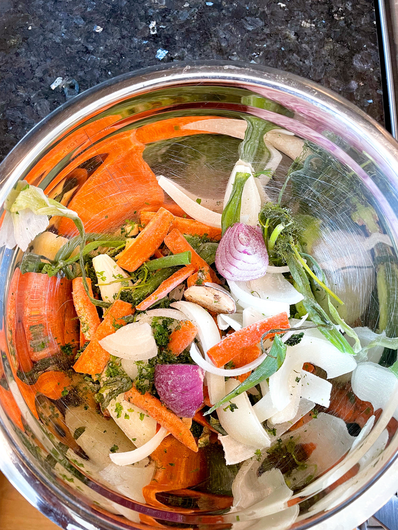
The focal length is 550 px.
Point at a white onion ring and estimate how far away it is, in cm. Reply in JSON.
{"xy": [222, 370], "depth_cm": 37.3}
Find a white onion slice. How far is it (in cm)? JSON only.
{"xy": [206, 343], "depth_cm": 37.8}
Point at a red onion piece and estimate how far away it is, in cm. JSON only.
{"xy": [242, 253], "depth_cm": 37.4}
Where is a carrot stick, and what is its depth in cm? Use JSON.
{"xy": [245, 338], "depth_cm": 37.1}
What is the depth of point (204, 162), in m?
0.406
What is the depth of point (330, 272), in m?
0.407
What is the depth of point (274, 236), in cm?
38.0
